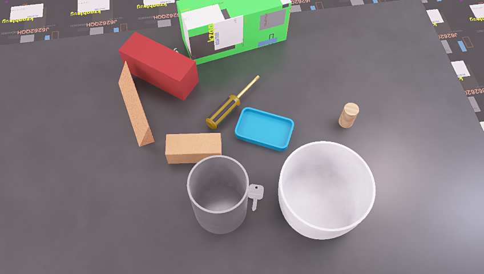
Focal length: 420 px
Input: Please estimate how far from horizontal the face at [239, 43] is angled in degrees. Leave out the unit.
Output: 90
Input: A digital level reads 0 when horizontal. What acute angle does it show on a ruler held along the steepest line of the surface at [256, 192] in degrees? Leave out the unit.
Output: 0
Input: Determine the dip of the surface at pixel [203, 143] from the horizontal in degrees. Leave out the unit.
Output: 0
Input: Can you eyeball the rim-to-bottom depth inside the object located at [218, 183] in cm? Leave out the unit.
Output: 9.8
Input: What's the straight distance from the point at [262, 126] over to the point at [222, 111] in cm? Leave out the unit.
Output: 6.9
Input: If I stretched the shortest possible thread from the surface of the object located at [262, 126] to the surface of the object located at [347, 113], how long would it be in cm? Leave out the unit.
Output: 7.5
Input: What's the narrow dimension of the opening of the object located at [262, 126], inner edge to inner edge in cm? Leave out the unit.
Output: 4.9
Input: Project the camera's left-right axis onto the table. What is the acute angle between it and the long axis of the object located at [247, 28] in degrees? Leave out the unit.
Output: 20
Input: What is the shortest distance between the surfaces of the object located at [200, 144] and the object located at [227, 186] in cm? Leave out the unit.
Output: 3.5
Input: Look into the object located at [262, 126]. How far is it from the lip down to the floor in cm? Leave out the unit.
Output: 0.8
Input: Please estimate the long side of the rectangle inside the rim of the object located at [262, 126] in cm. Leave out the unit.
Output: 8.1
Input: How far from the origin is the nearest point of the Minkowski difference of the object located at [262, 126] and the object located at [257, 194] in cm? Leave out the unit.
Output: 6.5
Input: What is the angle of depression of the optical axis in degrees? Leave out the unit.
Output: 63
